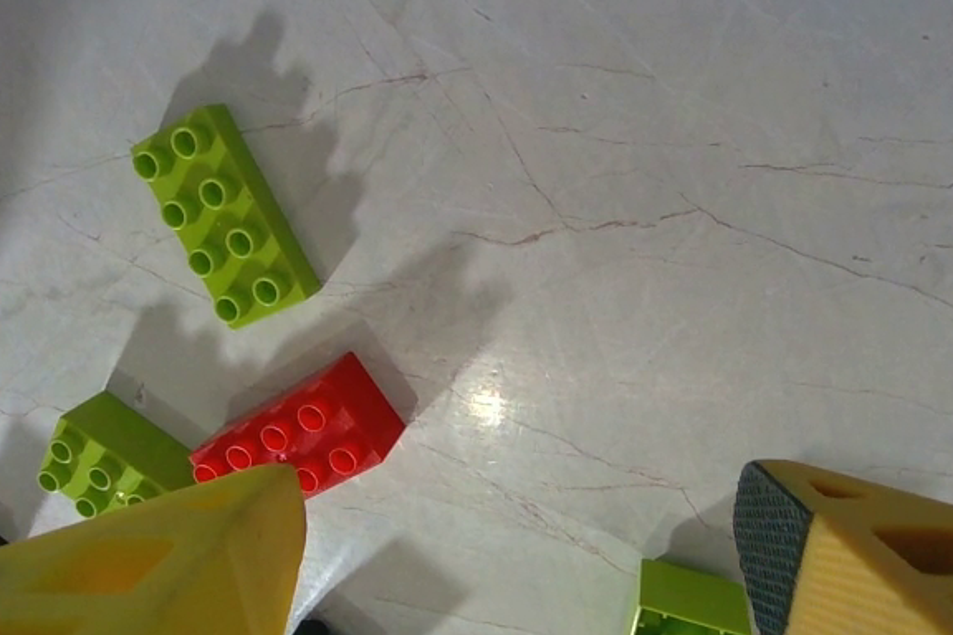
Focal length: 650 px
the lime-green lego located at x=196, y=164_width (cm): 3.2
the lime-green lego located at x=196, y=164 len (cm): 6.0
depth at the lime-green brick located at x=689, y=607 (cm): 18.5
the lime-green brick located at x=689, y=607–the lime-green lego located at x=196, y=164 distance (cm): 19.2
